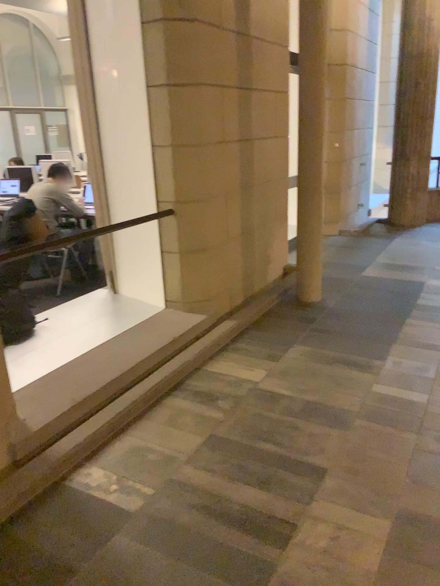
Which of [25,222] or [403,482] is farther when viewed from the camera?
[25,222]

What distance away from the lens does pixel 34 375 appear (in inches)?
111

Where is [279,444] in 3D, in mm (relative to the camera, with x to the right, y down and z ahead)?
(291, 759, 2340)

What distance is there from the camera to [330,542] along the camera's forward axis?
5.80 feet

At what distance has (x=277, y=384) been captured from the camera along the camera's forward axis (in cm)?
289

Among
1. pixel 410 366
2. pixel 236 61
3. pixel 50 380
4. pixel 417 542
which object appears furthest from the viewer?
pixel 236 61

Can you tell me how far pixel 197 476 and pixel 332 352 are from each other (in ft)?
4.81

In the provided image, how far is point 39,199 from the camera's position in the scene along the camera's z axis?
4.65 m

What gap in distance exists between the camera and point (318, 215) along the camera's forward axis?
414cm

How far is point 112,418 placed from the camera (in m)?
2.47

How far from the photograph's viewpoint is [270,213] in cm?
450

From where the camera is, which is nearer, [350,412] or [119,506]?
[119,506]

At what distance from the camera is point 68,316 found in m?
3.77

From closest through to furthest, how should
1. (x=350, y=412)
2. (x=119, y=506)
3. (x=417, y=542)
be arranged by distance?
(x=417, y=542), (x=119, y=506), (x=350, y=412)

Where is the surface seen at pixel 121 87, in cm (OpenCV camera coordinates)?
(-73, -150, 364)

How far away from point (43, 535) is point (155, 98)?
2.73 metres

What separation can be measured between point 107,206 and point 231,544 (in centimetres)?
301

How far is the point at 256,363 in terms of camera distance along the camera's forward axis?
3.16 m

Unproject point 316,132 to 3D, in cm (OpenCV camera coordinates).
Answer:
(79, -125, 394)

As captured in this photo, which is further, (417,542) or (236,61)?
(236,61)

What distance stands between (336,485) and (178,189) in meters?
2.24

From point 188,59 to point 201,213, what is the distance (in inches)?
41.5

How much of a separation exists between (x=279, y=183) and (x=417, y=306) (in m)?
1.65
